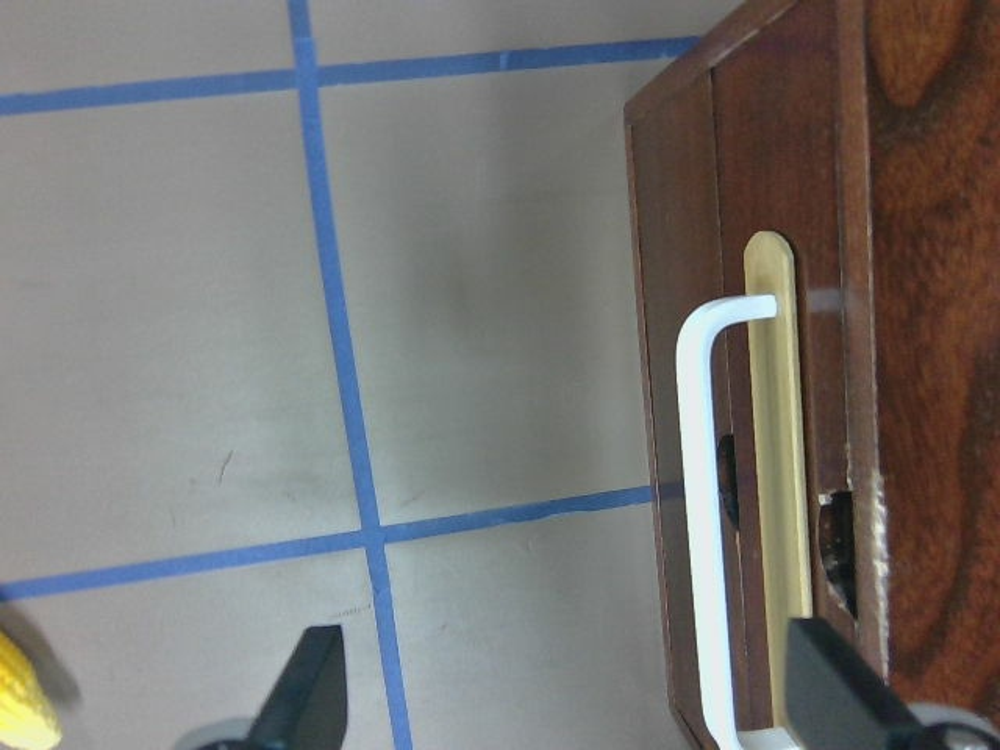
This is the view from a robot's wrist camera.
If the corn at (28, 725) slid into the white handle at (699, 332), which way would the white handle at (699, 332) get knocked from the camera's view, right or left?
Right.

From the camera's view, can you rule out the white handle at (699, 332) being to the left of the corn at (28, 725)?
Yes.

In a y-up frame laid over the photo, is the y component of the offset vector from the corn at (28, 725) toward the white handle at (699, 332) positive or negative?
Positive.

